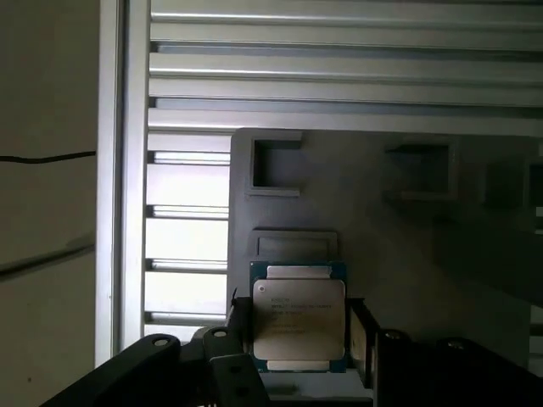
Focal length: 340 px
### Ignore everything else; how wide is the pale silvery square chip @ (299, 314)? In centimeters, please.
It's about 4.1 centimeters across.

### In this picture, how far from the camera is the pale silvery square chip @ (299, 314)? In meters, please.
Around 0.153 meters.

